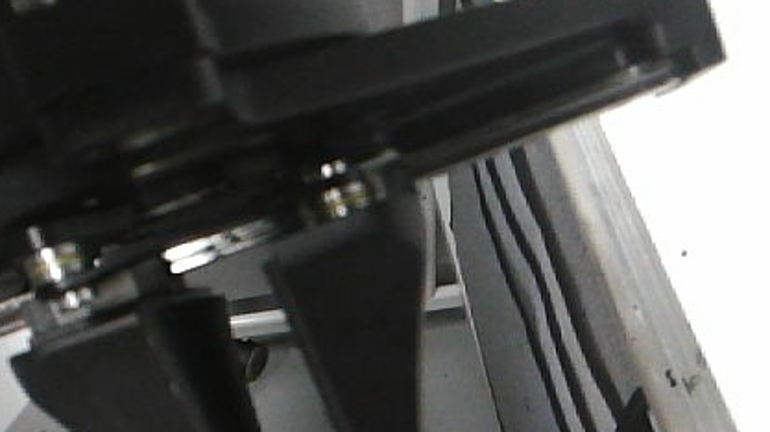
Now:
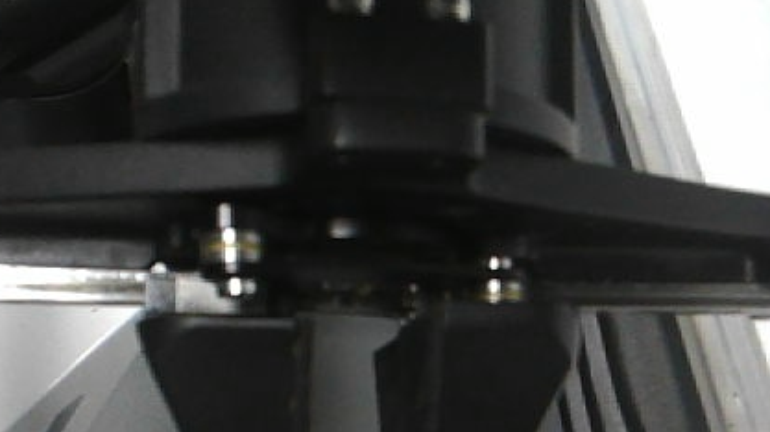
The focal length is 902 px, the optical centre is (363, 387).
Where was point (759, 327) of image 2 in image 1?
[653, 233]
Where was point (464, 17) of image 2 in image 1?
moved
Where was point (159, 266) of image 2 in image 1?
moved
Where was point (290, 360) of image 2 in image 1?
moved
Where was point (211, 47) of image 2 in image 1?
moved
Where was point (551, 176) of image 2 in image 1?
moved
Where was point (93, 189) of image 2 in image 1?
moved
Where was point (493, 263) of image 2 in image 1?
moved
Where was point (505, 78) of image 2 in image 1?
moved
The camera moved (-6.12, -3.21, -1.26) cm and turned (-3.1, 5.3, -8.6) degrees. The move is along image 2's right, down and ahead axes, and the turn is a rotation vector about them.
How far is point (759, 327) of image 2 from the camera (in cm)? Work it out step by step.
Match in image 1: (653, 233)
Lens distortion: small
With the camera's turn undone = (653, 233) rotated by (3.1, -5.3, 8.6) degrees = (589, 226)
Disparity in x = 589 - 759 = -170 px
Pixels from centre = 589 - 363 = 226 px
Depth = (focal length * move right - pixels from centre * move ahead) / disparity = (902 * (-6.12) - 226 * (-1.26)) / (-170) = (-5520.24 - (-284.76)) / (-170) = -5235.48 / (-170) = 30.8 cm
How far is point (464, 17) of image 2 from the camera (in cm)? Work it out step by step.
Match in image 1: it moved, so can't triangulate
Estimated depth ≈ 11.4 cm
